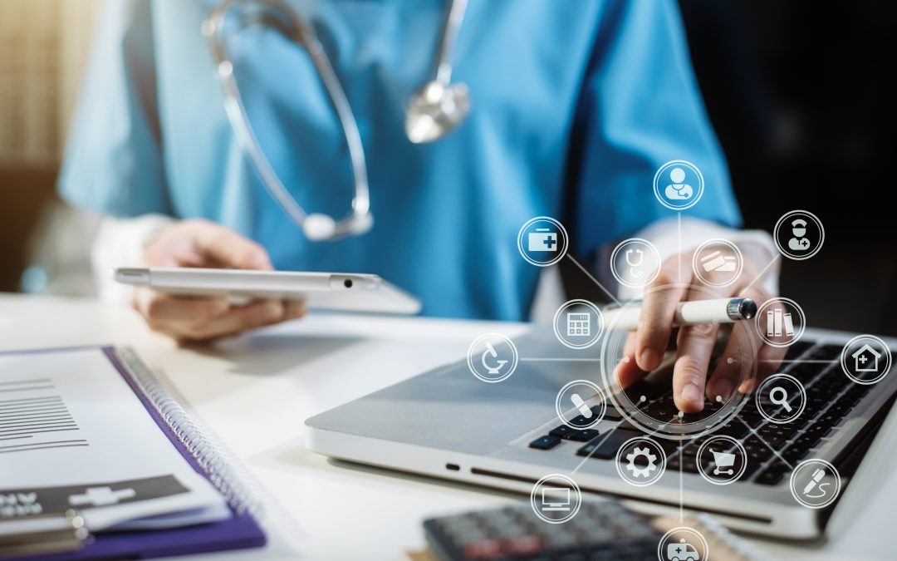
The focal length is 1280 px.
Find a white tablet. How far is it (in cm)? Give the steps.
Pixel: (280, 288)
Endpoints: (113, 272), (419, 304)
Span in the image = √((419 − 113)² + (304 − 272)²) = 308 px
Physical span ≈ 23.2 cm
Depth = focal length × physical span ÷ span in the image = 1280 × 23.2 ÷ 308 = 96.4 cm
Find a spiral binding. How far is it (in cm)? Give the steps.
Pixel: (191, 436)
Endpoints: (120, 348), (256, 514)
Span in the image = √((256 − 120)² + (514 − 348)²) = 215 px
Physical span ≈ 13.6 cm
Depth = focal length × physical span ÷ span in the image = 1280 × 13.6 ÷ 215 = 81.0 cm
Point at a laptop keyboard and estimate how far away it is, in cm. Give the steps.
Pixel: (747, 420)
Endpoints: (531, 447), (871, 388)
Span in the image = √((871 − 531)² + (447 − 388)²) = 345 px
Physical span ≈ 20.7 cm
Depth = focal length × physical span ÷ span in the image = 1280 × 20.7 ÷ 345 = 76.8 cm
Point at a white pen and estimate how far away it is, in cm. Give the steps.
Pixel: (685, 312)
Endpoints: (605, 317), (755, 307)
Span in the image = √((755 − 605)² + (317 − 307)²) = 150 px
Physical span ≈ 9.3 cm
Depth = focal length × physical span ÷ span in the image = 1280 × 9.3 ÷ 150 = 79.4 cm
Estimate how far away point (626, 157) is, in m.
1.26
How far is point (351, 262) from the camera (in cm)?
136.4
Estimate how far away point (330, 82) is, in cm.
135.9
